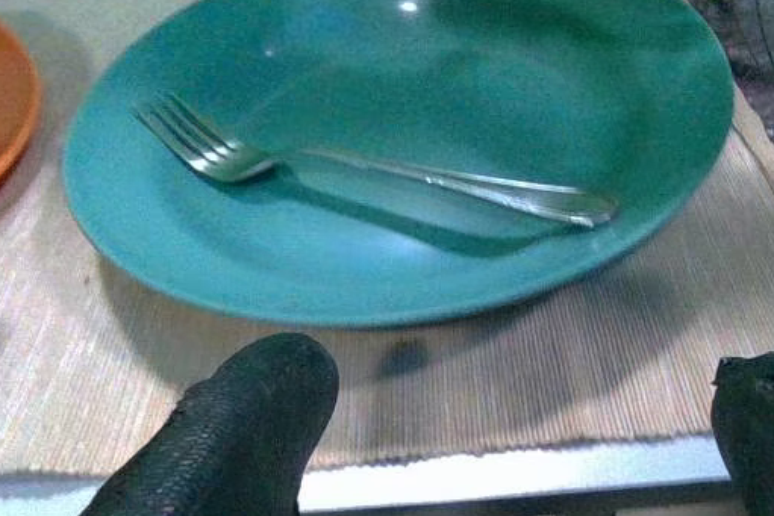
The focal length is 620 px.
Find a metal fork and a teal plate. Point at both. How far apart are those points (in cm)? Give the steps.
Metal fork: at (214, 152), depth ≈ 22.1 cm
Teal plate: at (561, 68), depth ≈ 23.8 cm
Gap across the image ≈ 13.3 cm
Depth gap = 23.8 - 22.1 = 1.7 cm
Total distance = √(gap across the image² + depth gap²) = √(13.3² + 1.7²) = 13.4 cm
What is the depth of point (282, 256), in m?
0.192
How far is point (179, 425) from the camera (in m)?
0.068
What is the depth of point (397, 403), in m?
0.167
